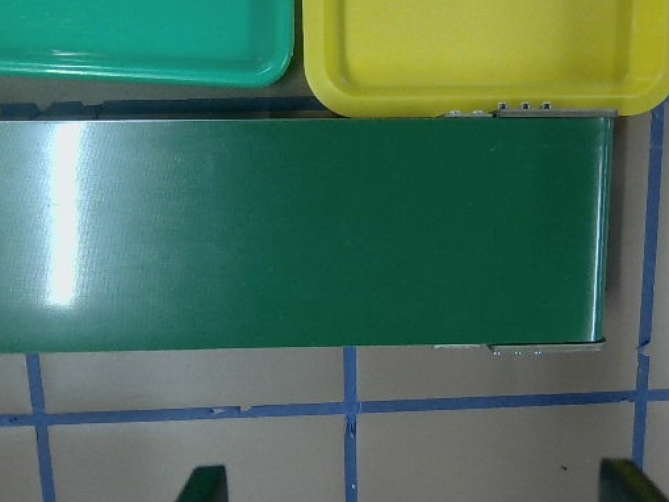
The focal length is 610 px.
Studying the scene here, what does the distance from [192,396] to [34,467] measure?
0.463ft

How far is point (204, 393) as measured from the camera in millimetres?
487

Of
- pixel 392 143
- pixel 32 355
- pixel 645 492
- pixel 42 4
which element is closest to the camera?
pixel 645 492

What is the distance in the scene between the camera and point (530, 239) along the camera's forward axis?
15.59 inches

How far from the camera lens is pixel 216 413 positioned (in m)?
0.49

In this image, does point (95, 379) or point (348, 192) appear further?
point (95, 379)

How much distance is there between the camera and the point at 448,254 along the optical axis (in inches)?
15.65

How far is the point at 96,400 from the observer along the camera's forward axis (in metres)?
0.49

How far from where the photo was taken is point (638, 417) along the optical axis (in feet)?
1.61

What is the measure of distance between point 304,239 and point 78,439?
26.1 cm

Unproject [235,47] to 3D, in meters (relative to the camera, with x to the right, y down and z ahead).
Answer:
(-0.071, -0.146, 0.444)

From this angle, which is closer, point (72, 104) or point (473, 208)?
point (473, 208)

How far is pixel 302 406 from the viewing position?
0.49m

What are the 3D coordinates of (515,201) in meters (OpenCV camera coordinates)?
(0.118, -0.032, 0.393)

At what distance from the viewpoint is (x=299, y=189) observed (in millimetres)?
392

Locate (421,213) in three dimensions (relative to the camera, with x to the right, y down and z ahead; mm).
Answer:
(56, -24, 394)

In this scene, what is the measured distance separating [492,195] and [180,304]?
0.704 ft

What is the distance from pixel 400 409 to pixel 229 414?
0.448ft

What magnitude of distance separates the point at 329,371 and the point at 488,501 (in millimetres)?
176

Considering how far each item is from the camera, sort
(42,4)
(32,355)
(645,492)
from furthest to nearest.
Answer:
(32,355), (42,4), (645,492)

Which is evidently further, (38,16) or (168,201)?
(38,16)

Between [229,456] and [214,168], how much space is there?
0.24 m

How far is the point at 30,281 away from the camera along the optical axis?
401mm
